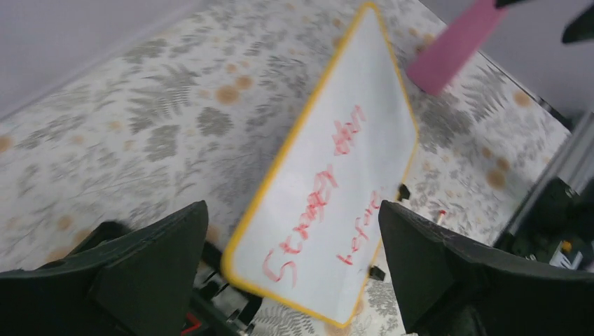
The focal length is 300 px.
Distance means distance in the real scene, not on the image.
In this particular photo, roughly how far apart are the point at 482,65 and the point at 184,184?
67.3cm

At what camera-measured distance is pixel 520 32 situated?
2.137 feet

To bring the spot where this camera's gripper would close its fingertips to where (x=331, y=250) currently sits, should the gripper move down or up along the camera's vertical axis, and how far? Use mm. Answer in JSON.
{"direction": "down", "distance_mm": 77}

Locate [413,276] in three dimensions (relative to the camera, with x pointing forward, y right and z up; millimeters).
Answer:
(106, 41, -38)

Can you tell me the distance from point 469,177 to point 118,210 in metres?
0.61

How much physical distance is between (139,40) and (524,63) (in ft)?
2.67

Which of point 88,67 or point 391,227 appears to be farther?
point 88,67

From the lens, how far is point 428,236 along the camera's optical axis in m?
0.10

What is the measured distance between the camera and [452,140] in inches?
23.14

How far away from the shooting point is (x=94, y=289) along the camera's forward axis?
6.6cm

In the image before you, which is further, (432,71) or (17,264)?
(432,71)

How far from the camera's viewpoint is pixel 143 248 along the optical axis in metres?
0.09

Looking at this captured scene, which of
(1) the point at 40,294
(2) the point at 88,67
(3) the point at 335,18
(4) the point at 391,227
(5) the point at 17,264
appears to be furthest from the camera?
(3) the point at 335,18

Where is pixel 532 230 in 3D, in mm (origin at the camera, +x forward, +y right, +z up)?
(544, 427, -109)

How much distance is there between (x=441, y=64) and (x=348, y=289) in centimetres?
44.0

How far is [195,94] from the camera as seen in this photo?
1.757 ft

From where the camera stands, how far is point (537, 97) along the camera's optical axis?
0.67 metres

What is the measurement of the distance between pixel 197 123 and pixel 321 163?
0.948ft

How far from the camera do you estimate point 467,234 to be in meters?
0.53

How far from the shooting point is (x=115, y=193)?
462mm

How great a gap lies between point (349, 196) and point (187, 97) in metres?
0.34

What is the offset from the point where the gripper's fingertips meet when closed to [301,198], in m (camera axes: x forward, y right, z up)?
(0.155, 0.005, -0.009)

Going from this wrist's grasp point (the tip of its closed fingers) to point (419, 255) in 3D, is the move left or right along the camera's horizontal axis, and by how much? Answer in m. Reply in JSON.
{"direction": "right", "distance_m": 0.043}

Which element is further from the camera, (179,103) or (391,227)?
(179,103)

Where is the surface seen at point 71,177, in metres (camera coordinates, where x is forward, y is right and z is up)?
(0.460, -0.351, -0.010)

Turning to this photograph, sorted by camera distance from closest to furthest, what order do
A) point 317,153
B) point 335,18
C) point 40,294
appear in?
point 40,294
point 317,153
point 335,18

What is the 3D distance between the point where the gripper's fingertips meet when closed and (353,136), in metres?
0.23
